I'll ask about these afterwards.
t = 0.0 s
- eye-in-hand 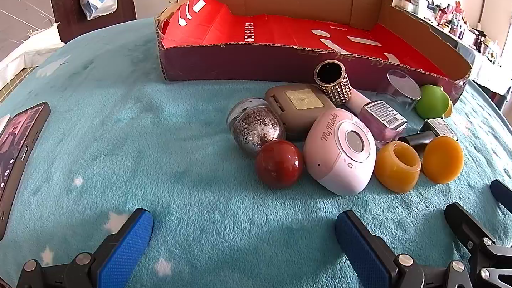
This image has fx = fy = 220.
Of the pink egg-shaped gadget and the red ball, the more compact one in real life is the red ball.
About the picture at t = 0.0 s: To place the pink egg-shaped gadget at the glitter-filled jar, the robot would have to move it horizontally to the left in the image.
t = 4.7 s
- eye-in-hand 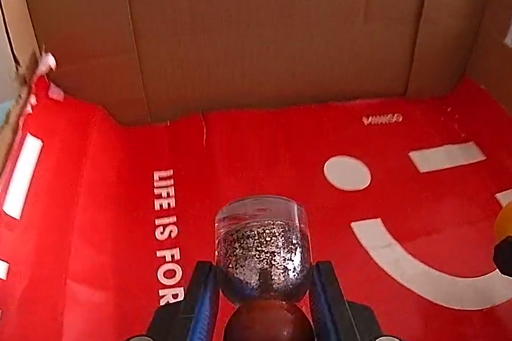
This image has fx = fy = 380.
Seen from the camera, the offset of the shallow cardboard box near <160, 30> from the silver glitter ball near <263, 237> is 68 mm to the left, 115 mm up and 123 mm forward.
